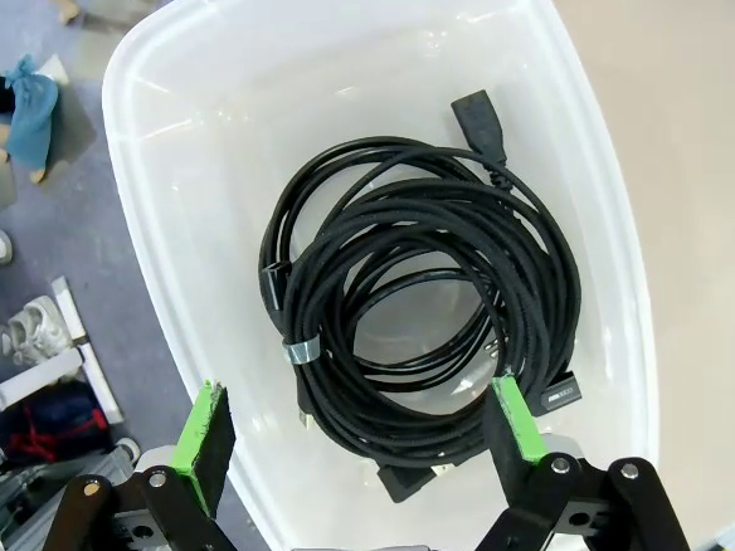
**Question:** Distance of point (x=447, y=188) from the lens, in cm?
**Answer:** The distance between the lens and point (x=447, y=188) is 23.1 centimeters.

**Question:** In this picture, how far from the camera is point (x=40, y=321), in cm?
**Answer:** The camera sees point (x=40, y=321) at a depth of 120.3 centimeters.

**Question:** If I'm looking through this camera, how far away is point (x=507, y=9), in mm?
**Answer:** Point (x=507, y=9) lies at roughly 180 millimeters from the camera.

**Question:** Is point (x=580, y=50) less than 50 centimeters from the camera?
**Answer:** Yes.

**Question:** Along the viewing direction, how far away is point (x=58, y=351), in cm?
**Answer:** Point (x=58, y=351) appears at a camera distance of 120.4 centimeters.

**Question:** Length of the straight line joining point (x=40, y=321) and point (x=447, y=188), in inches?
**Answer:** The real-world distance between point (x=40, y=321) and point (x=447, y=188) is approximately 58.0 inches.

